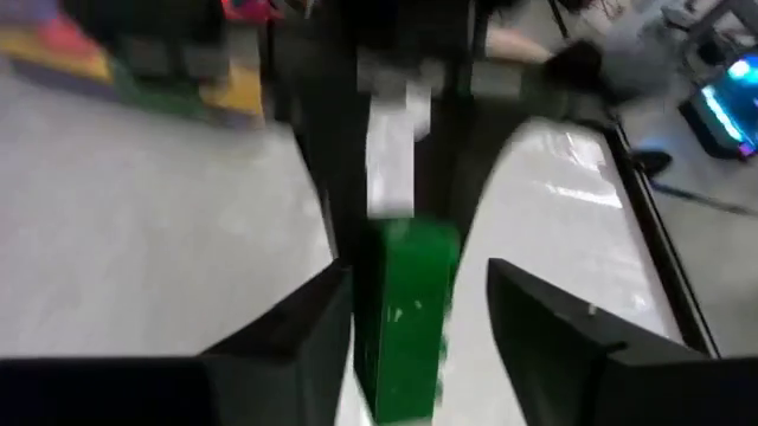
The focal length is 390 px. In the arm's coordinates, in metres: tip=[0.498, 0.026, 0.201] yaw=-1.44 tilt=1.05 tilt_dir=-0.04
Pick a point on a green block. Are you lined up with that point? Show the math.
Green block: pixel (409, 312)
Spot straight below the gripper: (414, 281)
Gap right in the picture ≈ 0.002 m
Gap up in the picture ≈ -0.005 m
Picture right, in the arm's axes = (cos(yaw), sin(yaw)) = (cos(-1.44), sin(-1.44)) = (0.130, -0.991)
Picture up, in the arm's axes = (-sin(yaw), cos(yaw)) = (0.991, 0.130)
Move = gap right * picture right + gap up * picture up = 0.002 * (0.130, -0.991) + (-0.005) * (0.991, 0.130) = (-0.005, -0.003) m
New position = tip + move = (0.498, 0.026) + (-0.005, -0.003) = (0.493, 0.023) m
Length of the move = sqrt((-0.005)^2 + (-0.003)^2) = 0.006 m
Lined up (within 0.02 m)? 0.006 < 0.02, so yes
